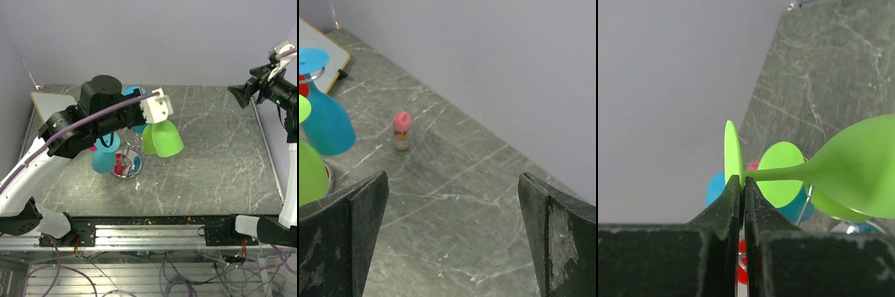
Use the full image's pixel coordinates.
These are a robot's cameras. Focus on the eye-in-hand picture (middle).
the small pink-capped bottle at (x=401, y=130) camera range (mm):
615
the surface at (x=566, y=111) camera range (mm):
571
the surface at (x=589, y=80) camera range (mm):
492
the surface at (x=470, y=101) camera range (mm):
764
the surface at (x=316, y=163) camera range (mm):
387
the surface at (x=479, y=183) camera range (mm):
680
